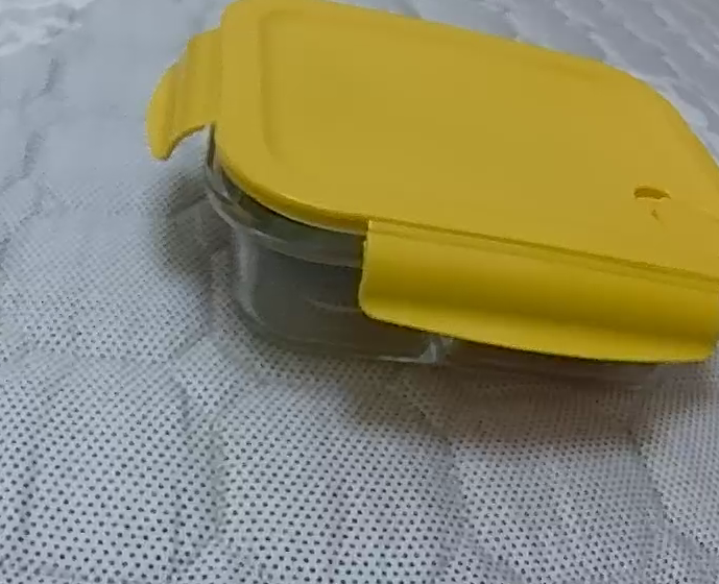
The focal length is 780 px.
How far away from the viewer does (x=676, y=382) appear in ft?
0.927

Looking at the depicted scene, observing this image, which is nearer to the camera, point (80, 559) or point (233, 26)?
point (80, 559)

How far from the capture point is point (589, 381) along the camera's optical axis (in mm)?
272

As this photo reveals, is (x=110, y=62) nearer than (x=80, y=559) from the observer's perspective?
No

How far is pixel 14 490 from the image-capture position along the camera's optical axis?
0.184 metres

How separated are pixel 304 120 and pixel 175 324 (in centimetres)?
7.7

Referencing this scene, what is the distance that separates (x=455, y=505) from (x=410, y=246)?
0.251ft

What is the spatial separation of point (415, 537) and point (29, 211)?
181 mm

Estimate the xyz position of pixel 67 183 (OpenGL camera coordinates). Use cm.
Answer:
(-11.1, 4.5, -28.7)

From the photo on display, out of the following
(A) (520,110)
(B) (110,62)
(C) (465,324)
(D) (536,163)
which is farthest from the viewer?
(B) (110,62)

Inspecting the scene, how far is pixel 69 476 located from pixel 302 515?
0.064m

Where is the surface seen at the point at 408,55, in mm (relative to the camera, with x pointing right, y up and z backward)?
(20, 88, -281)

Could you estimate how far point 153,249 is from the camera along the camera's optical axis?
26.9 cm

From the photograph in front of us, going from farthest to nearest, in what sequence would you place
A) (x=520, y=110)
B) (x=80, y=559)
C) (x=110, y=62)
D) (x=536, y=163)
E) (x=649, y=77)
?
(x=649, y=77)
(x=110, y=62)
(x=520, y=110)
(x=536, y=163)
(x=80, y=559)

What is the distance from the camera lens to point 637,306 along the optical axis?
0.215 meters

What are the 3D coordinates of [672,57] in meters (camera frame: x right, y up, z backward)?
(0.260, 0.196, -0.586)

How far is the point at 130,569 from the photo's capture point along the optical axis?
7.04 inches

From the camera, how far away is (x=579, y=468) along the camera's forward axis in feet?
0.790

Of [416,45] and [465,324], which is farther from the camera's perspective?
[416,45]

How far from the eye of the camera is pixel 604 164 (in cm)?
26.4

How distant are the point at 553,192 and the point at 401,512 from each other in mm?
108

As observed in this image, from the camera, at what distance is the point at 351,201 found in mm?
202

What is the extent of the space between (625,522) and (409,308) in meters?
0.101
